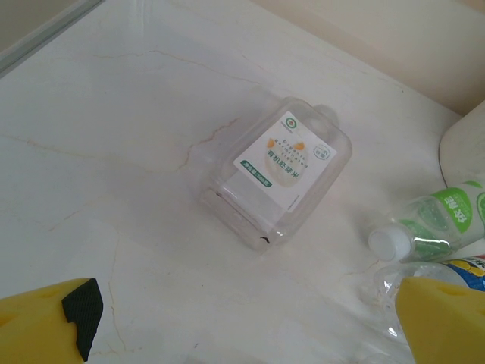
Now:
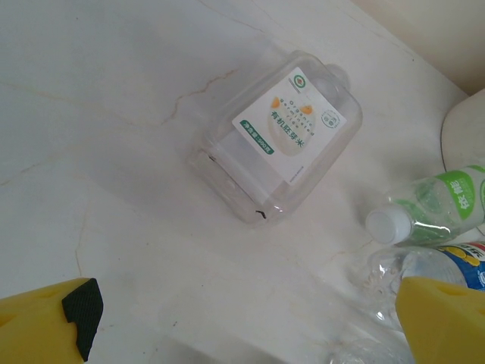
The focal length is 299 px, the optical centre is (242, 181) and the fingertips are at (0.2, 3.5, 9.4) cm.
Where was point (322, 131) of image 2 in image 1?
[314, 163]
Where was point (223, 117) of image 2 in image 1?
[226, 159]
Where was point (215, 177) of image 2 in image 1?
[224, 211]
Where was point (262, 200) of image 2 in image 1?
[266, 228]
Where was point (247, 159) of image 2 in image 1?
[249, 193]
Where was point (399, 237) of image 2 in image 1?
[400, 254]
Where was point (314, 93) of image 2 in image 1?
[305, 132]
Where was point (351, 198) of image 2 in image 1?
[353, 221]
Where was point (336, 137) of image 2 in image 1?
[329, 167]
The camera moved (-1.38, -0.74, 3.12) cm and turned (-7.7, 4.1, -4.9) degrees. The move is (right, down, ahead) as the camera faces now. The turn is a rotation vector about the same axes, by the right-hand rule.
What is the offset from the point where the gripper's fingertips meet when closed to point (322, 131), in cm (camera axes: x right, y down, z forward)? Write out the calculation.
In image 1: (314, 163)
Lens distortion: small
Without the rotation = (314, 163) rotated by (7.7, -4.1, 4.9) degrees = (296, 128)
Shift in x = 296 - 322 = -26 px
Pixels from centre = 296 - 242 = 54 px
Depth = (focal length * move right - pixels from centre * move ahead) / shift = (299 * (-1.38) - 54 * 3.12) / (-26) = (-412.62 - 168.48) / (-26) = -581.1 / (-26) = 22.4 cm
Right of the camera = (x - centre x) * depth / focal length = (322 - 242) * 22.4 / 299 = 6.0 cm
Down from the camera = (y - centre y) * depth / focal length = (131 - 181) * 22.4 / 299 = -3.7 cm
From the fingertips = (right, down, depth) - fingertips = (6.0, -3.7, 22.4) - (0.2, 3.5, 9.4) = (5.8, -7.2, 13.0) cm
Would closing now pinch that exact spot? no
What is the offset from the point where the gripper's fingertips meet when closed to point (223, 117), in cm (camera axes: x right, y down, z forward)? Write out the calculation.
In image 1: (226, 159)
Lens distortion: small
Without the rotation = (226, 159) rotated by (7.7, -4.1, 4.9) degrees = (208, 115)
Shift in x = 208 - 223 = -15 px
Pixels from centre = 208 - 242 = -34 px
Depth = (focal length * move right - pixels from centre * move ahead) / shift = (299 * (-1.38) - (-34) * 3.12) / (-15) = (-412.62 - (-106.08)) / (-15) = -306.54 / (-15) = 20.4 cm
Right of the camera = (x - centre x) * depth / focal length = (223 - 242) * 20.4 / 299 = -1.3 cm
Down from the camera = (y - centre y) * depth / focal length = (117 - 181) * 20.4 / 299 = -4.4 cm
From the fingertips = (right, down, depth) - fingertips = (-1.3, -4.4, 20.4) - (0.2, 3.5, 9.4) = (-1.5, -7.9, 11.0) cm
Would closing now pinch that exact spot? no
